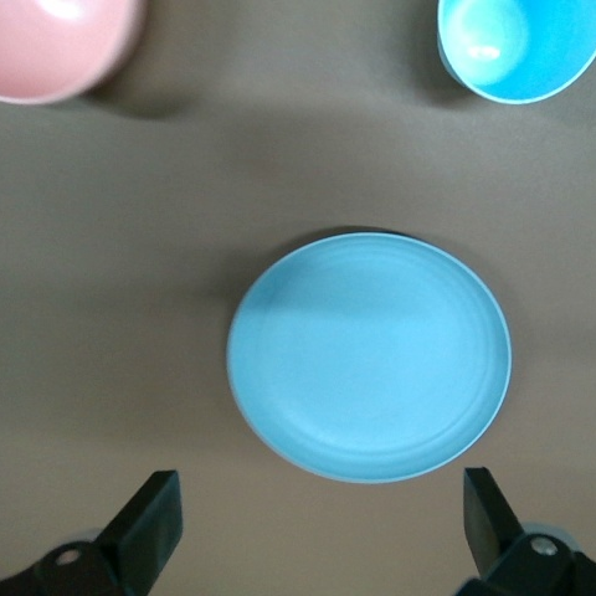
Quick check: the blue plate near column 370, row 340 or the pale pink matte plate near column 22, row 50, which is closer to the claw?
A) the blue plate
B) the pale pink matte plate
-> A
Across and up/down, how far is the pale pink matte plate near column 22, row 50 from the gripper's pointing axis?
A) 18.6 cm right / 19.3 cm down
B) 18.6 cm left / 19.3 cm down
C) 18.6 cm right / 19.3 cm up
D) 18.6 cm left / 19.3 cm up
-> D
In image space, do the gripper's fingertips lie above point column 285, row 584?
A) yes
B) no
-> A
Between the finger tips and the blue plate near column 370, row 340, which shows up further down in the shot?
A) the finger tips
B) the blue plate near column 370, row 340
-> A
